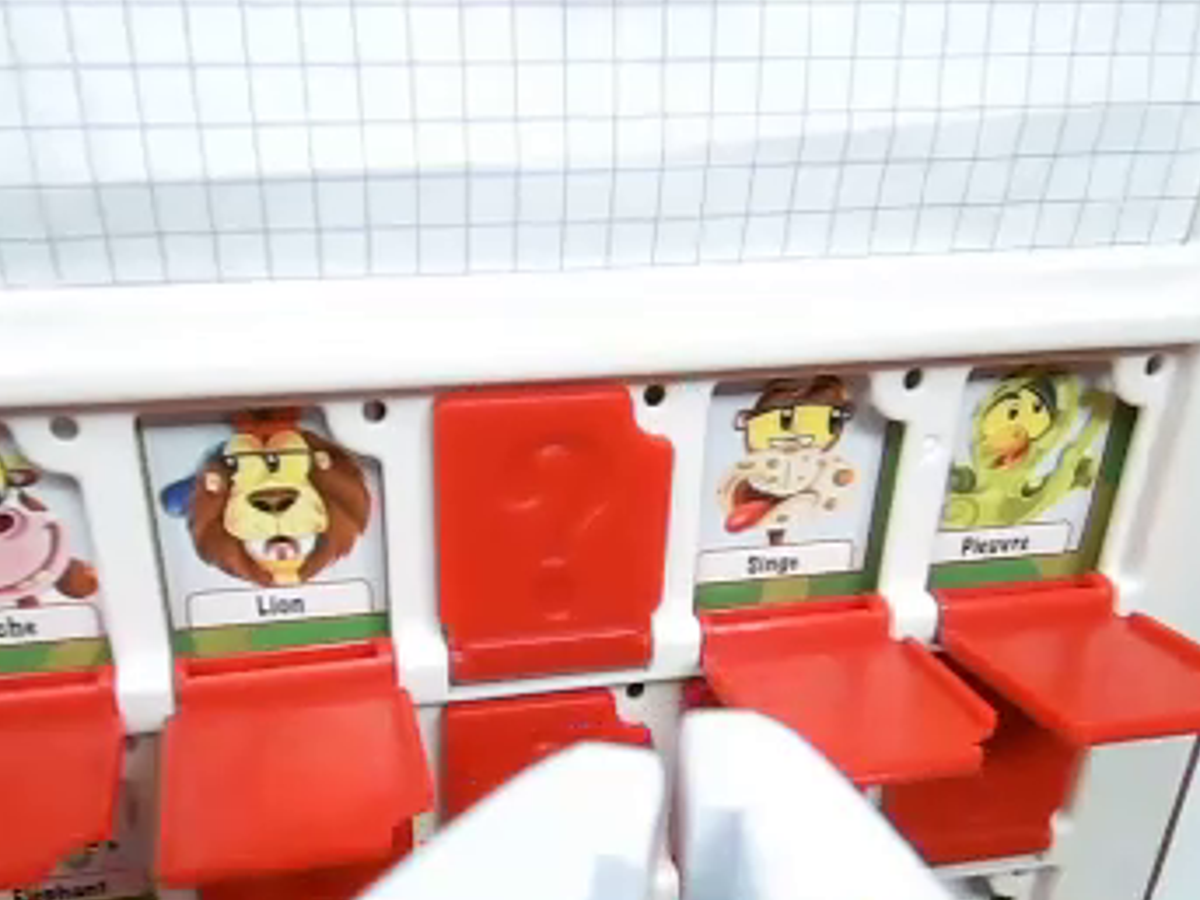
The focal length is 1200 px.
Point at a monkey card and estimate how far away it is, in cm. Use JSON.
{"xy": [799, 460], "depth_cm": 15.0}
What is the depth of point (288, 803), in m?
0.123
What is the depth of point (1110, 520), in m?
0.162
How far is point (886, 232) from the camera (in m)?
0.134
